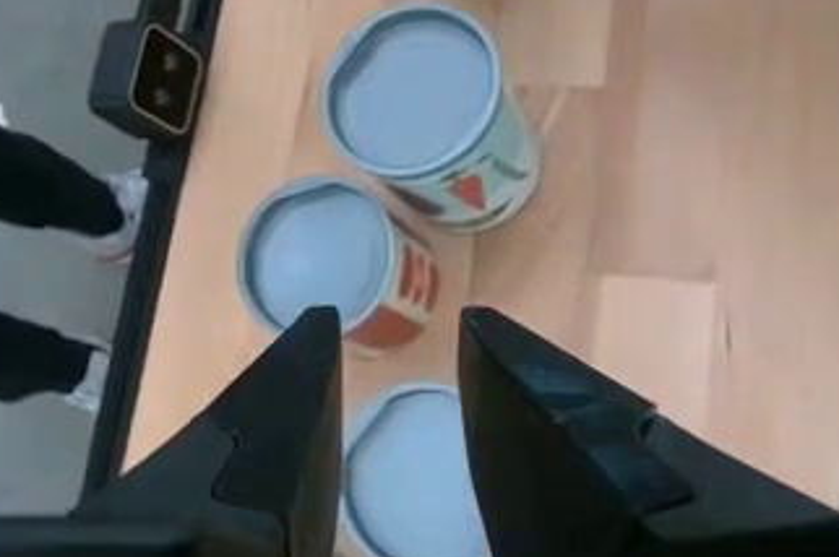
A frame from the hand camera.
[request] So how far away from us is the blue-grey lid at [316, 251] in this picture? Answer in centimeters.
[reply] approximately 31.7 centimeters
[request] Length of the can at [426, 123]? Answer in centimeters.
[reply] approximately 9.6 centimeters
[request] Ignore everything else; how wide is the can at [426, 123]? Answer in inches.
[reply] approximately 2.2 inches
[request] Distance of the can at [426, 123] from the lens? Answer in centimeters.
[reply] approximately 28.8 centimeters
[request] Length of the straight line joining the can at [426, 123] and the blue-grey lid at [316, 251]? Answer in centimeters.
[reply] approximately 6.6 centimeters
